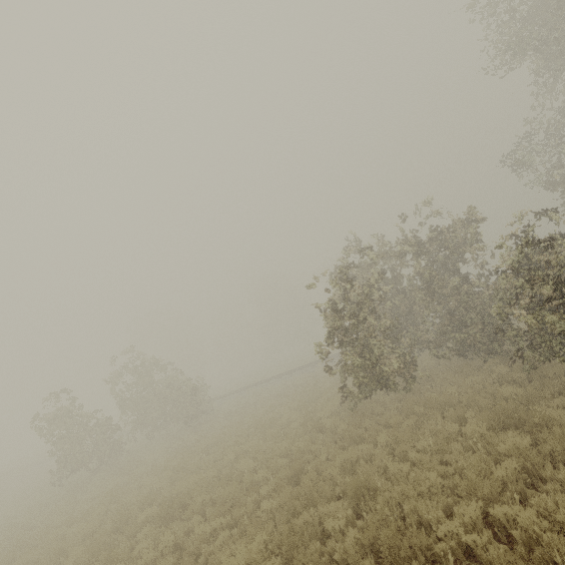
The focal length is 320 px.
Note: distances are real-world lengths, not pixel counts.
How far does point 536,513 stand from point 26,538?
1660cm

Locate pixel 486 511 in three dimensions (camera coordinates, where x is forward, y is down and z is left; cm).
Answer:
(594, 413, -369)

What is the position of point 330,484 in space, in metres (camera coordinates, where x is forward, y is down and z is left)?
(8.34, 5.13, -1.23)

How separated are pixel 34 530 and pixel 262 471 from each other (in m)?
11.5

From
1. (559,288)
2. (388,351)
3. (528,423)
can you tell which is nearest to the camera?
(559,288)

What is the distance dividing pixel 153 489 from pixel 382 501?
1060 centimetres

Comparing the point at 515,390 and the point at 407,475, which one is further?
the point at 515,390

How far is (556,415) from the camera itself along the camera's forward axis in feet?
23.2

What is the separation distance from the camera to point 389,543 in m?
5.29

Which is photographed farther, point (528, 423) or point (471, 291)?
point (471, 291)

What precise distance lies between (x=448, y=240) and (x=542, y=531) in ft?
35.4

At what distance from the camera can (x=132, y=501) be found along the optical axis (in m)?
12.9

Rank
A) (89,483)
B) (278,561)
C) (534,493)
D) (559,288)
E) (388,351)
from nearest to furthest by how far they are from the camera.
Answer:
(534,493) < (278,561) < (559,288) < (388,351) < (89,483)

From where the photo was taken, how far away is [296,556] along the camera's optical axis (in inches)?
227

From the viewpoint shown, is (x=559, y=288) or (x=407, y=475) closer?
(x=559, y=288)

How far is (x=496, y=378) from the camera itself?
11.3 meters

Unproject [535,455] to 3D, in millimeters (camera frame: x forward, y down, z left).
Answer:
(6270, 3315, -4854)

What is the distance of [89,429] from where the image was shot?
20665 mm

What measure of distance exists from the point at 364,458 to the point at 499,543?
4.25 meters

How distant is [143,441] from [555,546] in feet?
89.1
